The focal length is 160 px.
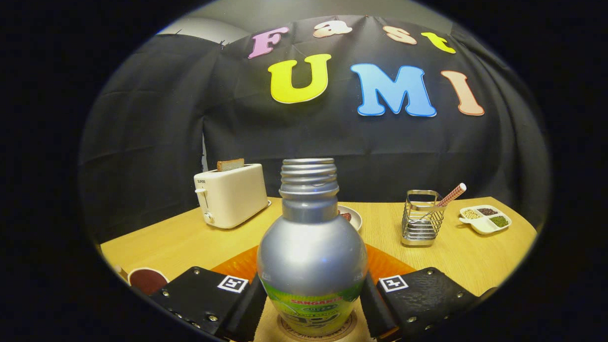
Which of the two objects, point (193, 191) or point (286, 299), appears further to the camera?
point (193, 191)

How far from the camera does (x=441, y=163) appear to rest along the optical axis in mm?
433

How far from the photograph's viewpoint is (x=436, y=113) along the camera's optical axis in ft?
1.366

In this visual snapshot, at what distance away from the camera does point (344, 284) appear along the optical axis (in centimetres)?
6.1

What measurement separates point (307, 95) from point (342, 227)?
2.153ft

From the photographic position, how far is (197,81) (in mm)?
738

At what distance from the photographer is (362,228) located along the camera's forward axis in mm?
299

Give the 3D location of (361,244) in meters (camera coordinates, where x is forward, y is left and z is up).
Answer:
(0.078, -0.032, -0.047)

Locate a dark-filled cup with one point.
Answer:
(147, 280)

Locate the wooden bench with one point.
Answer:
[466,252]

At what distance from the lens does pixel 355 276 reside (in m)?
0.064

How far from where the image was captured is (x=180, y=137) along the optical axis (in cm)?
72.0

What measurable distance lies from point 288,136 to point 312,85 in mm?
272

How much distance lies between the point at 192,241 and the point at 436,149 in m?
0.820

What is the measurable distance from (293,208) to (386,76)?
68.4 cm

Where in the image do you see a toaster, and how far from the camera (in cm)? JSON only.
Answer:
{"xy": [231, 195], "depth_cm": 38.6}

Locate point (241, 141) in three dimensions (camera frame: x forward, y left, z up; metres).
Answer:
(0.760, 0.314, 0.171)

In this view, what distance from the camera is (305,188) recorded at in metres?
0.076

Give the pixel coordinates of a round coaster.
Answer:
(317, 335)

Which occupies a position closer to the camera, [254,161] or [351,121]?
[351,121]

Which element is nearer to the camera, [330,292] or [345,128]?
[330,292]
